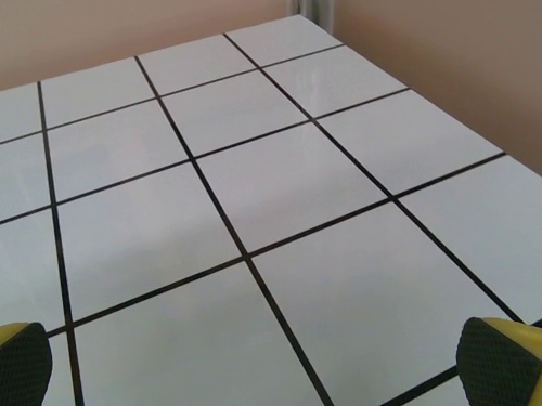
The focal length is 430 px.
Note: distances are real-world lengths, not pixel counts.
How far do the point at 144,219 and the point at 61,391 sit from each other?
0.109 m

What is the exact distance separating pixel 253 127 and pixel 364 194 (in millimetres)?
109

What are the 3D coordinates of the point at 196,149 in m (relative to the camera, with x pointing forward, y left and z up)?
(0.320, 0.056, 0.040)

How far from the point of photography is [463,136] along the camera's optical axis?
317mm

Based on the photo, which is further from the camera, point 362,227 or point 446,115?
point 446,115

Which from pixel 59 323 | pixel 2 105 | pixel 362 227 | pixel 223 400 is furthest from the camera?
pixel 2 105

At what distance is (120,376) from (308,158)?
7.25 inches

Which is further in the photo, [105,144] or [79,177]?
[105,144]

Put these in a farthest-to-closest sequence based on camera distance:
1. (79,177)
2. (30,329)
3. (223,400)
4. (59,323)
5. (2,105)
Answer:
(2,105) → (79,177) → (59,323) → (223,400) → (30,329)

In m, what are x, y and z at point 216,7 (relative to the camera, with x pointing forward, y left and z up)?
(0.463, 0.061, 0.218)

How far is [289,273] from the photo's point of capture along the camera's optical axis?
237mm

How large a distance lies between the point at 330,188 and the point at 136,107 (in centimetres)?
19.3

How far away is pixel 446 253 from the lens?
24.3 cm

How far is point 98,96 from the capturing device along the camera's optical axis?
1.255 feet

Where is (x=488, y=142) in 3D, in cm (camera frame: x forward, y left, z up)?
(31.1, -15.4, 4.3)

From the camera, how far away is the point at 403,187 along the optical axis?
0.282 m

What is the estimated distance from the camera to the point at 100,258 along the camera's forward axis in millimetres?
249

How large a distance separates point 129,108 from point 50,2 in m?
0.142

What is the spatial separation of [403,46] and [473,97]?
9.0 centimetres

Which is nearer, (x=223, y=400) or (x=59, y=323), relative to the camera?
(x=223, y=400)

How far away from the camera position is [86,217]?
0.274 m

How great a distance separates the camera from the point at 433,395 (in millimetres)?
190

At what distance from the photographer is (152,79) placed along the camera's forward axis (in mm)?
401
